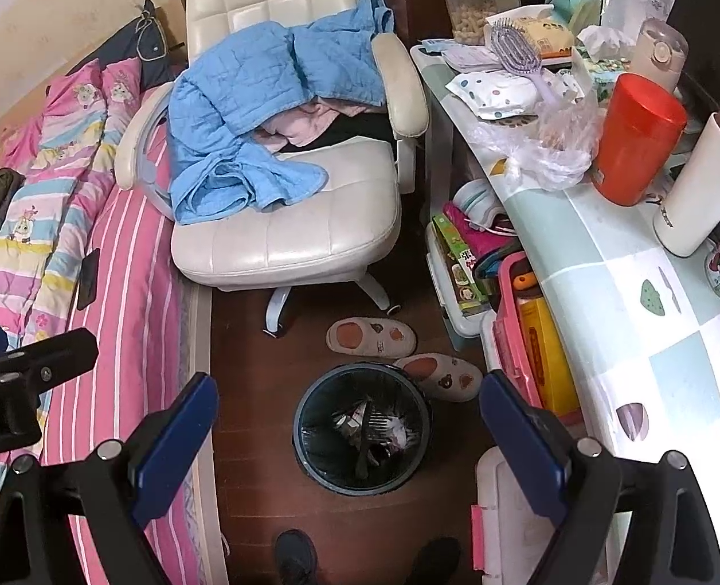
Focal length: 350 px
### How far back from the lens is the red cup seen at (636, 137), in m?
about 0.239 m

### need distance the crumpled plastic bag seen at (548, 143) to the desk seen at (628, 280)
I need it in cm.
about 16.6 cm

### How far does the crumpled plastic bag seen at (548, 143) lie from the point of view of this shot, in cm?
about 31.6 cm

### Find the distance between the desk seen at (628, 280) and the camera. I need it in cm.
about 27.9 cm

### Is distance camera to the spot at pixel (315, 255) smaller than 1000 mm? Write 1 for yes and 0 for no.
1

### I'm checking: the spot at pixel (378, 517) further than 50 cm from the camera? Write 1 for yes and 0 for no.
1

